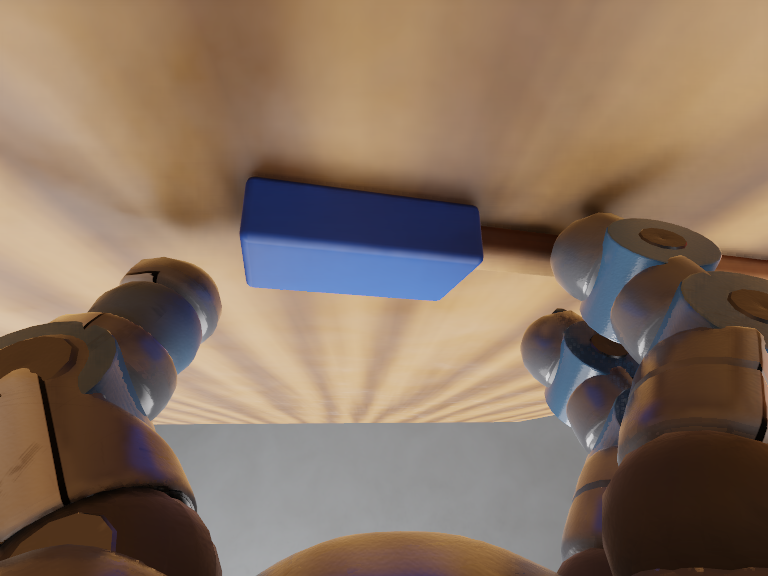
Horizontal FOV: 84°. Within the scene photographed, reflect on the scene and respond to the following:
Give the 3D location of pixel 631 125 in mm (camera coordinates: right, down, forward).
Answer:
(46, -30, 80)

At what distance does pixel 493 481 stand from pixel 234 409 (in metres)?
2.770

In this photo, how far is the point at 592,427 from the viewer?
9.6 cm

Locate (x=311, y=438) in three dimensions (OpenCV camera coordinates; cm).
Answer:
(-50.5, 104.9, 298.5)

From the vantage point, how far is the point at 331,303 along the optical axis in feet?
0.573

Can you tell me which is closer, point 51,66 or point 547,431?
point 51,66

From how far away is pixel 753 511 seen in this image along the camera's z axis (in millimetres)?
40

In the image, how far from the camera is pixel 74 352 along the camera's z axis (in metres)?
0.073

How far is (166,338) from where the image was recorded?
9.1cm

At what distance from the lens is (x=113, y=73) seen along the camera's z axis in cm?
6.8

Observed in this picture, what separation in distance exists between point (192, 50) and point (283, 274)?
52 millimetres

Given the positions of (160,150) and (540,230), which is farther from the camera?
(540,230)

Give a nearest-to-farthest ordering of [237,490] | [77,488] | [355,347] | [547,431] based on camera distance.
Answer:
[77,488], [355,347], [237,490], [547,431]

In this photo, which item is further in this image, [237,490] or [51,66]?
[237,490]

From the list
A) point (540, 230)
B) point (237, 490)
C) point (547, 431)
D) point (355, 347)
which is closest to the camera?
point (540, 230)

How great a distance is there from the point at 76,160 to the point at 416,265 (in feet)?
0.245

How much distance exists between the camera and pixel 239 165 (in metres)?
0.090

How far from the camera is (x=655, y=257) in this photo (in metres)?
0.083

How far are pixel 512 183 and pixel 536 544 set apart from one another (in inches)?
131.82

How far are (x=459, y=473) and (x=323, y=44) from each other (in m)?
3.208

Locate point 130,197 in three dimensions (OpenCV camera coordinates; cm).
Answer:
(-6.0, -2.1, 10.1)

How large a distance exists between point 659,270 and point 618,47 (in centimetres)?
4.0

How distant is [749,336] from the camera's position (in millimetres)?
60
